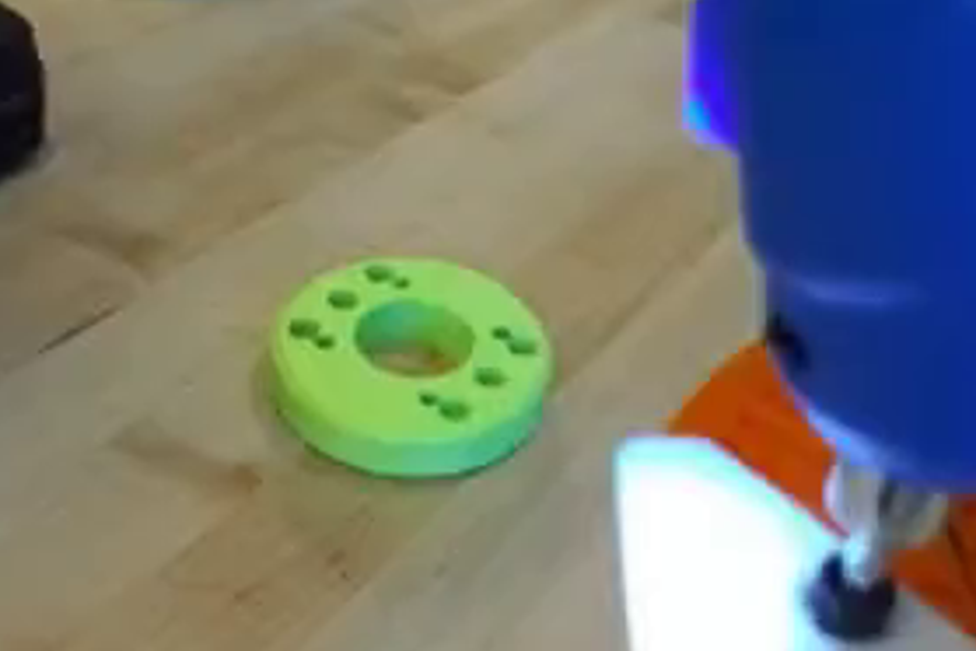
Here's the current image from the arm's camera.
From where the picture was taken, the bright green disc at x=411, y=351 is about 17 inches away.
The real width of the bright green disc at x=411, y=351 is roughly 3 inches.
